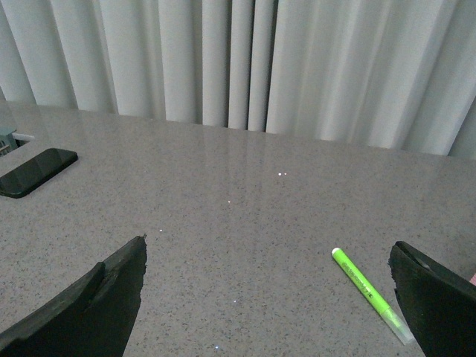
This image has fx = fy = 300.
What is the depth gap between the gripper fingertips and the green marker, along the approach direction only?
roughly 15.0 centimeters
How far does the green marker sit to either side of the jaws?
right by 14.9 centimeters
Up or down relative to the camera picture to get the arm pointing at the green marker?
down
